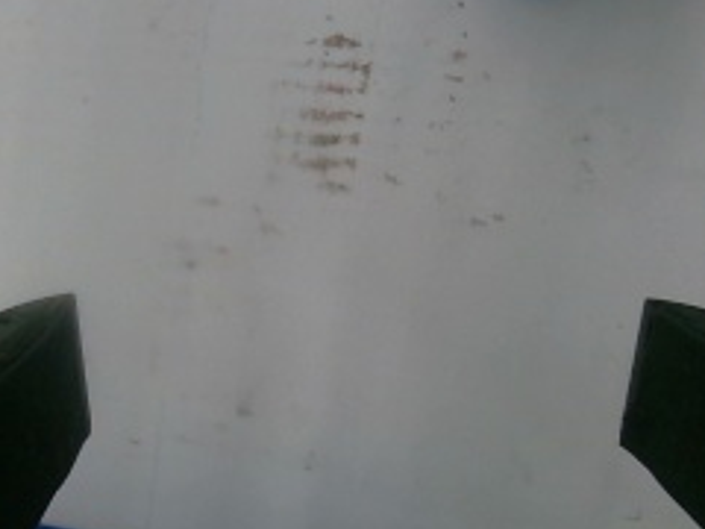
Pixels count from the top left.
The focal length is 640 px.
* **measured depth of the point at [57, 230]:** 29.3cm
* **the point at [315, 418] z distance from camera:** 30.0cm
* **depth at the point at [612, 221]:** 29.9cm
* **depth reading for the point at [439, 30]:** 29.3cm
* **the point at [116, 130] depth:** 29.2cm
